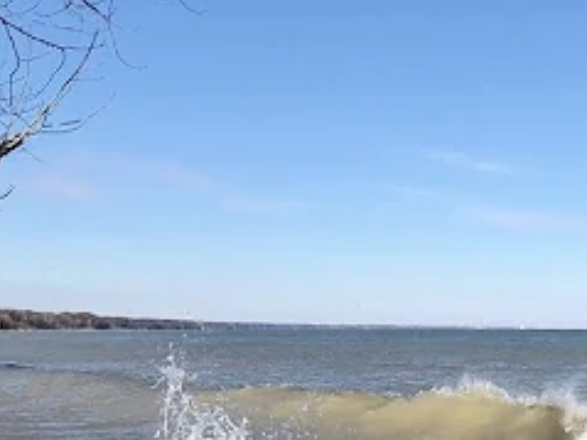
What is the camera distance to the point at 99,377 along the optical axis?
54.5 m

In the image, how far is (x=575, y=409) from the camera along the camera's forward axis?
32248 mm

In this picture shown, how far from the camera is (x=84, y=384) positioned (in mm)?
48694

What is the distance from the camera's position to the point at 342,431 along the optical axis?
101ft

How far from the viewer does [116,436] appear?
27.0 m

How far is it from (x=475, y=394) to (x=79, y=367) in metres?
36.9

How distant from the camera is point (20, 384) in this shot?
5037 cm

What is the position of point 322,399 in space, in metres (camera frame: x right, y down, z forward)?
(0.91, 5.47, 39.91)

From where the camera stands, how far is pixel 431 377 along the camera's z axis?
62187mm

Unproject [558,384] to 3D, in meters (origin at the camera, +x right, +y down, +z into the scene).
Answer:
(11.25, 6.97, 55.03)

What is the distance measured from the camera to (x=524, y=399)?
37.1 metres

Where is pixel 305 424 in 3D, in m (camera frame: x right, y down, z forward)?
(0.32, 5.25, 33.72)

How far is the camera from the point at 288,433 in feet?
102
